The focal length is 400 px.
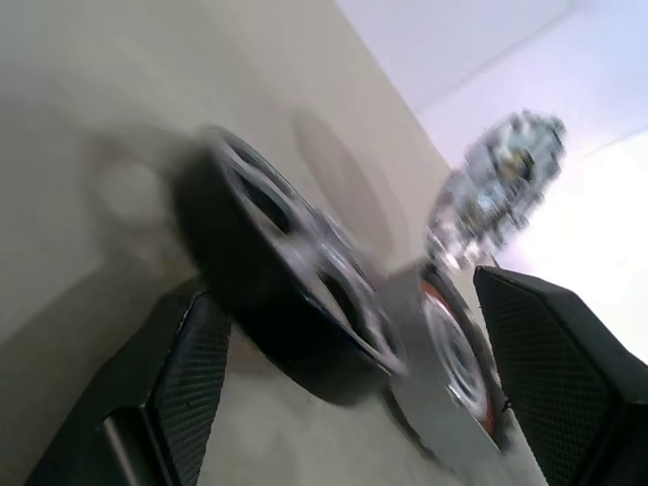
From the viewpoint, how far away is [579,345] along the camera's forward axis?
0.064 metres

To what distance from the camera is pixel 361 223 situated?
0.238 meters

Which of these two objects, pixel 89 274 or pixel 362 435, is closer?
pixel 89 274

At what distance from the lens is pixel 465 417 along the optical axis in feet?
0.495

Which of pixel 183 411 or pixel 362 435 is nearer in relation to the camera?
pixel 183 411

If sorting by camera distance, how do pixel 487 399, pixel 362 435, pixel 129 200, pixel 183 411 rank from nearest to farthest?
1. pixel 183 411
2. pixel 129 200
3. pixel 362 435
4. pixel 487 399

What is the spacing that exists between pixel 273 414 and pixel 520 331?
65 millimetres

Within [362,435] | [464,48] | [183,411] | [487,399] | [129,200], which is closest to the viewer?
[183,411]

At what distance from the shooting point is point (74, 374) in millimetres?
69

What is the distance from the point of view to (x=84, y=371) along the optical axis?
70mm

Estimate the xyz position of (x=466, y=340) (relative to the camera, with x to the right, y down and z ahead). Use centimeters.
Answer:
(7.1, 5.1, 20.6)

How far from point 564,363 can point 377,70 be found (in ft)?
2.005

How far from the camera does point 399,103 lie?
0.636m

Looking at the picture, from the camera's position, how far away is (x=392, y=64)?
2.167 ft

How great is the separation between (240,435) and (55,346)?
44 millimetres

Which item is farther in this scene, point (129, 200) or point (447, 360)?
point (447, 360)

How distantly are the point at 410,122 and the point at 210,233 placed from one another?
24.79 inches

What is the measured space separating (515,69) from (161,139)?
2.458 ft

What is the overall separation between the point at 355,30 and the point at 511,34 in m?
0.265

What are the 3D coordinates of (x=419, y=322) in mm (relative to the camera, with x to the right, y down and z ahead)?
(37, 33, 160)

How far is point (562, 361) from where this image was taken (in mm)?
67

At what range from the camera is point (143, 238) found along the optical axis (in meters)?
0.097

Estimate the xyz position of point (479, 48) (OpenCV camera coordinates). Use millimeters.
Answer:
(252, -323, 662)
